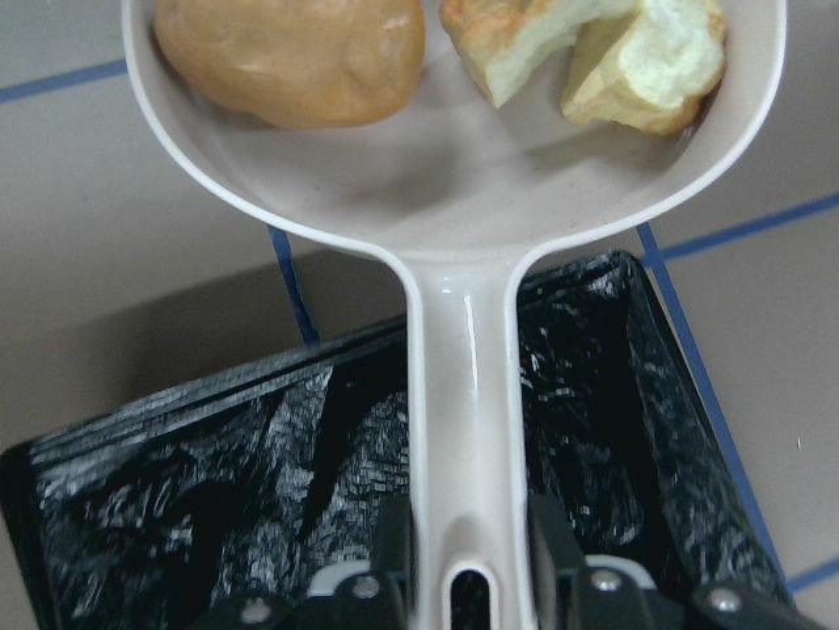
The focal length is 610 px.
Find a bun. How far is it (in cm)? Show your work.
Pixel: (302, 64)
Edges: (171, 64), (421, 64)
Size in the image = 421 − 171 = 250 px
True size ≈ 9.1 cm
Distance from the camera = focal length × true size / size in the image = 610 × 9.1 / 250 = 22.2 cm
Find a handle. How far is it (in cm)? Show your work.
Pixel: (464, 390)
Edges: (465, 263), (472, 569)
Size in the image = √((472 − 465)² + (569 − 263)²) = 306 px
True size ≈ 8.1 cm
Distance from the camera = focal length × true size / size in the image = 610 × 8.1 / 306 = 16.1 cm
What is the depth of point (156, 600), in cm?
26.6
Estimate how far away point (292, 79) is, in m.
0.220
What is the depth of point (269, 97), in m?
0.221
